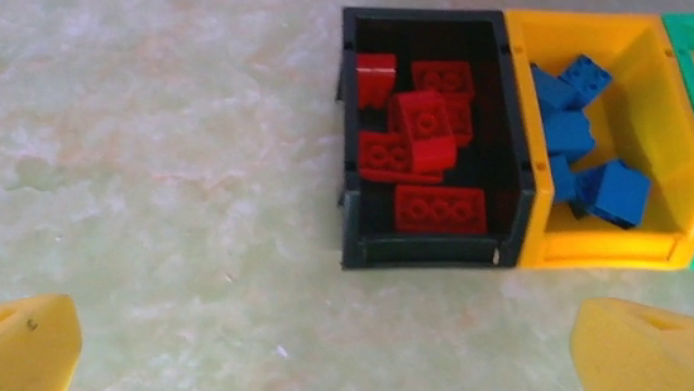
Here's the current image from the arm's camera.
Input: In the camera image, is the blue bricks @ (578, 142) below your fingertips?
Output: No.
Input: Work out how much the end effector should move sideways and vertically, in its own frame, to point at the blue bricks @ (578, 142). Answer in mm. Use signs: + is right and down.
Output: +190, +114
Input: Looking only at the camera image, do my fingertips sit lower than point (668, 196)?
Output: Yes.
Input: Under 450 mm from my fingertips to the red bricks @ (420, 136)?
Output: Yes.
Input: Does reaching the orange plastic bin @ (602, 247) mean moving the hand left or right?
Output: right
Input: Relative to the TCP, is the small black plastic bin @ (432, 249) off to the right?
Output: Yes.
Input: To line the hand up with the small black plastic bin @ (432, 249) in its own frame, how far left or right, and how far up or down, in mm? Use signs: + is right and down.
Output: +72, +156
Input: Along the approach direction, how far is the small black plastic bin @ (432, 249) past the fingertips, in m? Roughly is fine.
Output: 0.18
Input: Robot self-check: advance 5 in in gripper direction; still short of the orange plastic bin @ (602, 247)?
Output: Yes.
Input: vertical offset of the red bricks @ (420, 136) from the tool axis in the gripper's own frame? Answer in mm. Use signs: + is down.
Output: +105
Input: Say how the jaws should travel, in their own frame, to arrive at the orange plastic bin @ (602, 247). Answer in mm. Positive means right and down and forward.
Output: +188, +157, +190
